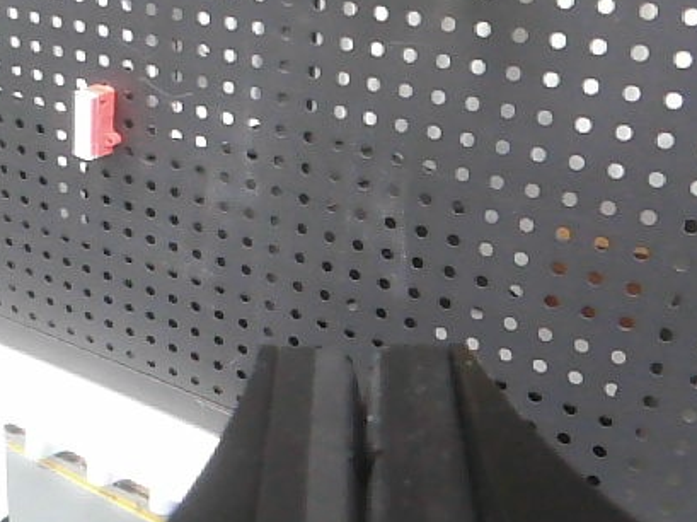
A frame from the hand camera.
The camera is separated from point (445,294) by 387 millimetres.
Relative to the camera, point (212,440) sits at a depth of 489 millimetres.
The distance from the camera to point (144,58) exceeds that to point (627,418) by 58 millimetres.
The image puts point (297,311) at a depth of 440 millimetres.
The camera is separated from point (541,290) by 365 millimetres.
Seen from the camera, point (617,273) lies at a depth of 347 millimetres.
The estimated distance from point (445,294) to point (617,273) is 78 millimetres.
